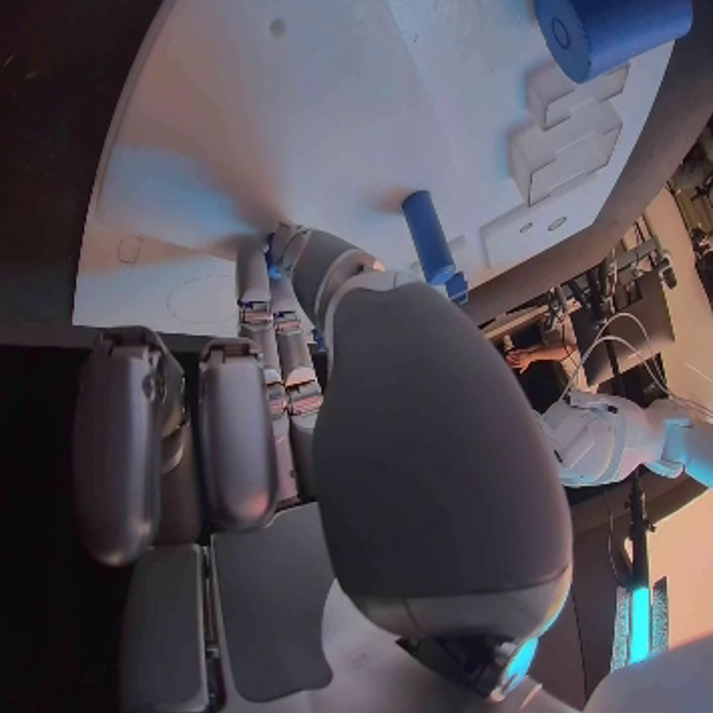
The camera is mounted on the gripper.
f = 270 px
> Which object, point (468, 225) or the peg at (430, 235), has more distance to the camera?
Point (468, 225) is further.
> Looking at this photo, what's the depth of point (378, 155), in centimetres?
That's 11.3 cm.
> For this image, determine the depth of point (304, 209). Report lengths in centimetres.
Close to 13.0 cm.
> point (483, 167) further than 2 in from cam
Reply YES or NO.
YES
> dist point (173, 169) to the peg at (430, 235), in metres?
Close to 0.115 m.
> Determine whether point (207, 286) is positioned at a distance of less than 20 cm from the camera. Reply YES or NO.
YES
